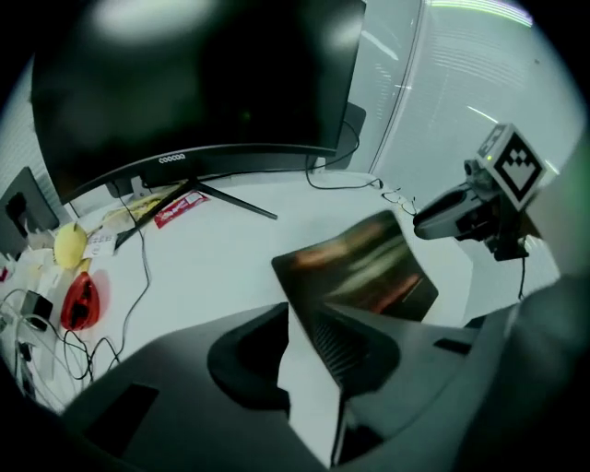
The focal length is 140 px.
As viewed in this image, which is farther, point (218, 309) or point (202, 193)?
point (202, 193)

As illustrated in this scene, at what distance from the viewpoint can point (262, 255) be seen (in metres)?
0.210

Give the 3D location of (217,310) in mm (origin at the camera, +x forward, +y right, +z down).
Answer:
(144, -97, 91)

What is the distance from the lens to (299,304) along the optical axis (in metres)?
0.170

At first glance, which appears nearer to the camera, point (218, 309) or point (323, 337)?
point (323, 337)

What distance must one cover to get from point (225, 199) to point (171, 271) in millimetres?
176

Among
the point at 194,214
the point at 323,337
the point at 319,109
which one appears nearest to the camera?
the point at 323,337

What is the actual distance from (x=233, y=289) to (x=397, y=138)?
32.17 inches

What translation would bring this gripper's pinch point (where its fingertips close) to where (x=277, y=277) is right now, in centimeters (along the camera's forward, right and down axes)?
(8.0, -3.5, 0.7)

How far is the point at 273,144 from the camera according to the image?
219 mm

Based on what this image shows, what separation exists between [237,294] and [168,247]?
0.147 meters

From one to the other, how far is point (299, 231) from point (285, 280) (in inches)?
3.99

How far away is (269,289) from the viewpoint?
177 mm

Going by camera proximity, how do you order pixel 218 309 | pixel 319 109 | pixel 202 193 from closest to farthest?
pixel 218 309
pixel 319 109
pixel 202 193

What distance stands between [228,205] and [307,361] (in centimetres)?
30.1

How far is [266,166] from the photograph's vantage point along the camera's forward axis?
1.276 ft

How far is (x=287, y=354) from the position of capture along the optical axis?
0.416 feet

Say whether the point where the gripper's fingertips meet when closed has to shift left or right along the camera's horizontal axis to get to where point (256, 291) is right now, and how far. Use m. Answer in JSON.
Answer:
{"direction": "left", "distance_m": 0.060}

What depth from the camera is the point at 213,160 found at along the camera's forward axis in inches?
11.95

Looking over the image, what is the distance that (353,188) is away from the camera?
447mm

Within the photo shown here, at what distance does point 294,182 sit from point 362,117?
0.355 metres

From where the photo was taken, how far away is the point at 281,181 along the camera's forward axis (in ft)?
1.260

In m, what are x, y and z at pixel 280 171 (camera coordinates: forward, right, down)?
(0.425, -0.052, -0.209)

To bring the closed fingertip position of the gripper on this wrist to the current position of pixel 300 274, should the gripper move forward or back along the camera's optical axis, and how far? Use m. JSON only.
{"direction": "forward", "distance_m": 0.090}

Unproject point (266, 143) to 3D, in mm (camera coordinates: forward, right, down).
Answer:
(215, -52, -161)

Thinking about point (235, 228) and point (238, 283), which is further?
point (235, 228)

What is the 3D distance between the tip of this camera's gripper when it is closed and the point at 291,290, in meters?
0.076
